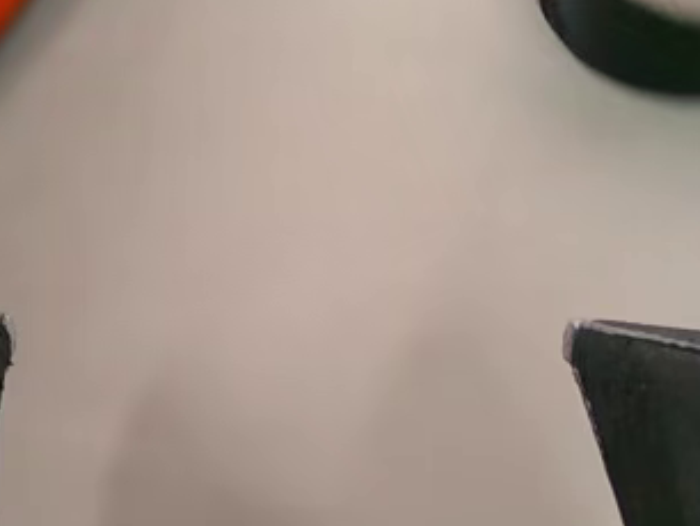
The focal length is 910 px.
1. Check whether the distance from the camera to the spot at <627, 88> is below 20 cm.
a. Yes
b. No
a
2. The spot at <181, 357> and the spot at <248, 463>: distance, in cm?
2.0 cm.
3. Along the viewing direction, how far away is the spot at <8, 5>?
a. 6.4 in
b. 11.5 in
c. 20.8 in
a
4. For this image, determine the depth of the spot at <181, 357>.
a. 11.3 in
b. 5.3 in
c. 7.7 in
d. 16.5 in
b
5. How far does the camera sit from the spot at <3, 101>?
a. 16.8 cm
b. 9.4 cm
a
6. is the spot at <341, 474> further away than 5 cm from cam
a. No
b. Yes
b
